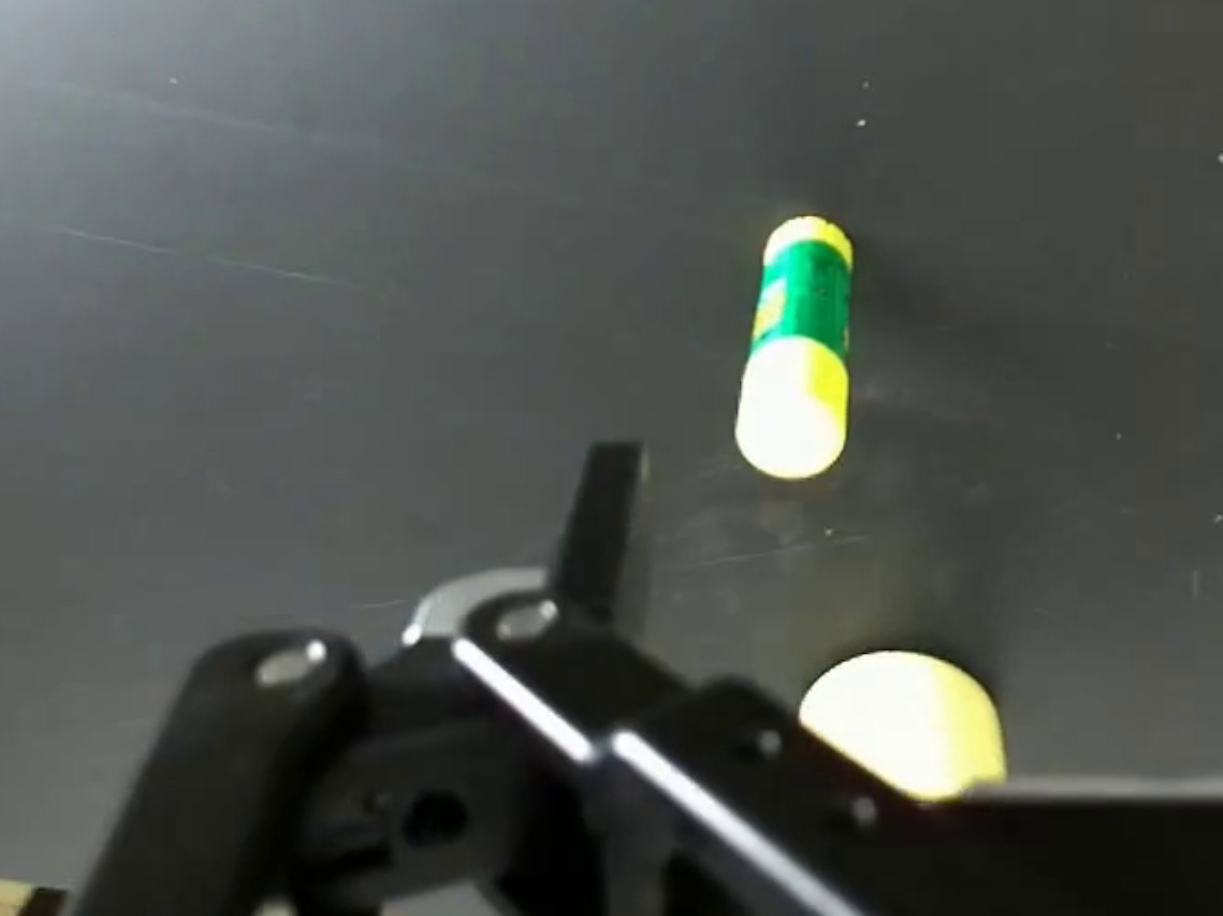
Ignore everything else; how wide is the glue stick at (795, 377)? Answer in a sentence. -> My estimate is 2.8 cm.
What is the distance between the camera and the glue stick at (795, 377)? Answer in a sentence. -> The depth is 38.2 cm.
